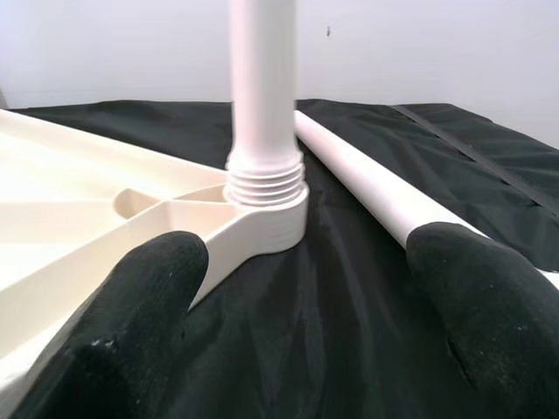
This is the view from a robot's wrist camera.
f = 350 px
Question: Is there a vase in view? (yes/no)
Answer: no

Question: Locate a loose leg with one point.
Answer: (x=366, y=184)

